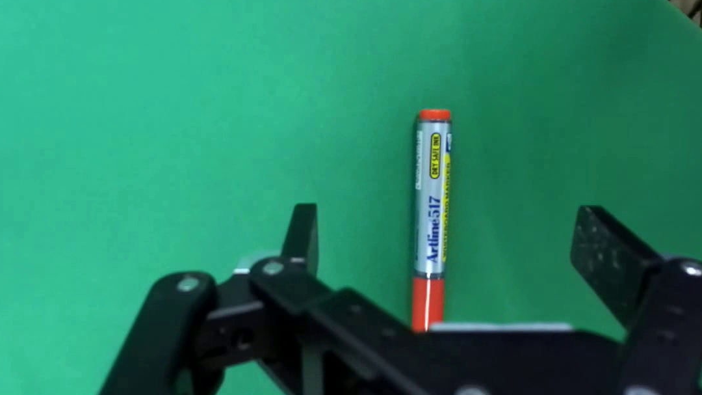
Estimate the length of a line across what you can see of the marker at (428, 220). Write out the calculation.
Physical span: about 1.7 cm
Edge pixels: (414, 220), (446, 220)
Span in pixels = 446 - 414 = 32 px
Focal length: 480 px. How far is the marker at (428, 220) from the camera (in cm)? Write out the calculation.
Distance from the camera = focal length * physical span / span in pixels = 480 * 1.7 / 32 = 25.5 cm
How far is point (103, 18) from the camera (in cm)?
25.5
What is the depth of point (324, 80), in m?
0.265
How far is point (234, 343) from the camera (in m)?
0.114
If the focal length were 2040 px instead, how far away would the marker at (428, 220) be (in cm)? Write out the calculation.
Distance from the camera = focal length * physical span / span in pixels = 2040 * 1.7 / 32 = 108.4 cm
